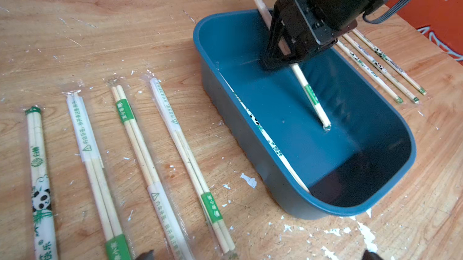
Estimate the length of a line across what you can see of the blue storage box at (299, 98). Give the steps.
Actual span: about 25.0 cm
Edges: (242, 11), (370, 207)
Span in pixels = sqrt((370 - 242)^2 + (207 - 11)^2) = 234 px
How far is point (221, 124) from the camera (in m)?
0.242
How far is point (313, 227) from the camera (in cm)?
20.7
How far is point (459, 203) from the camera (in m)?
0.272
